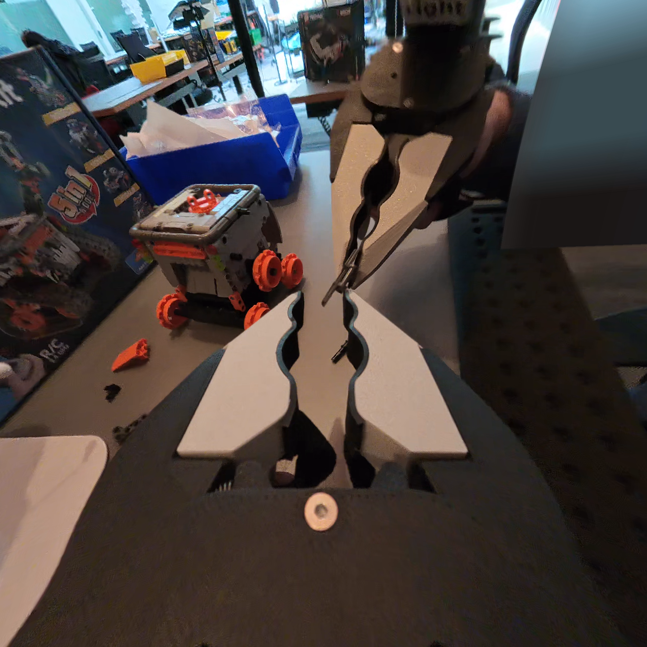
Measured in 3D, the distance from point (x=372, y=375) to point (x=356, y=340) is 2.0 centimeters.
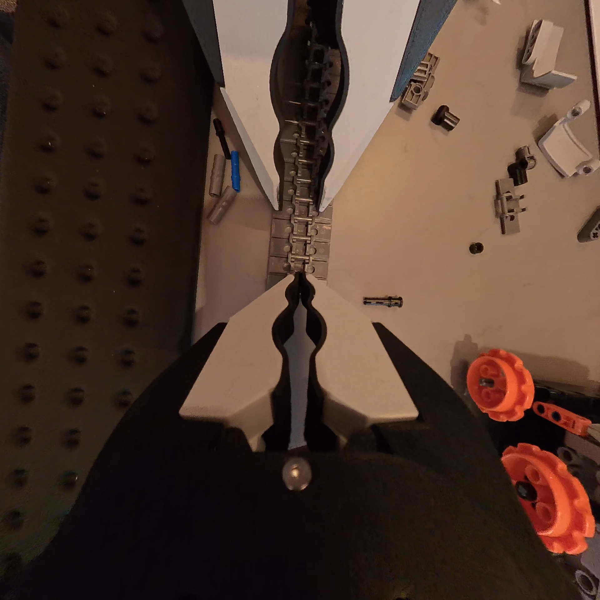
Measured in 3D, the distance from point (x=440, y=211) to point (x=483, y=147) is 5.5 centimeters.
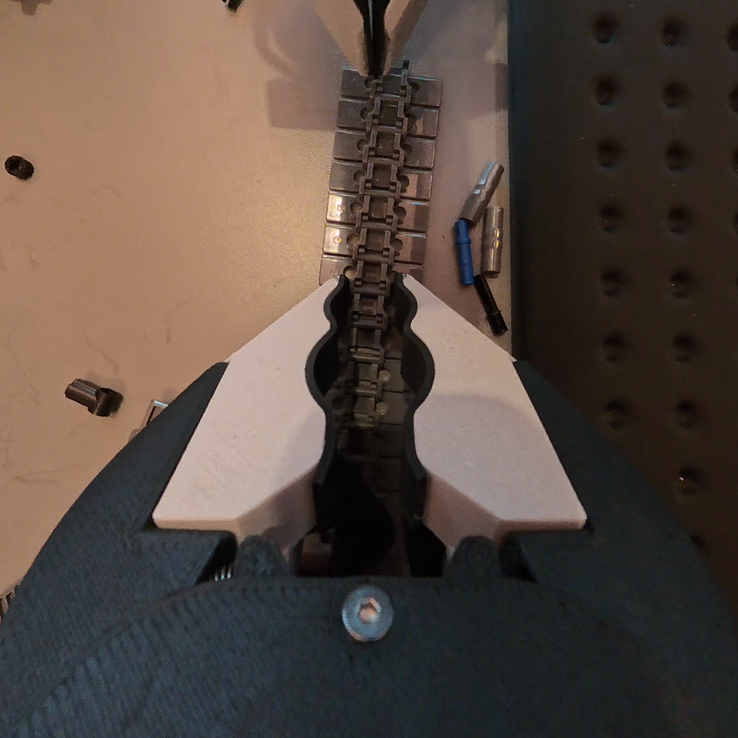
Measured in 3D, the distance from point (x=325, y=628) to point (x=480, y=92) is 17.5 centimeters.
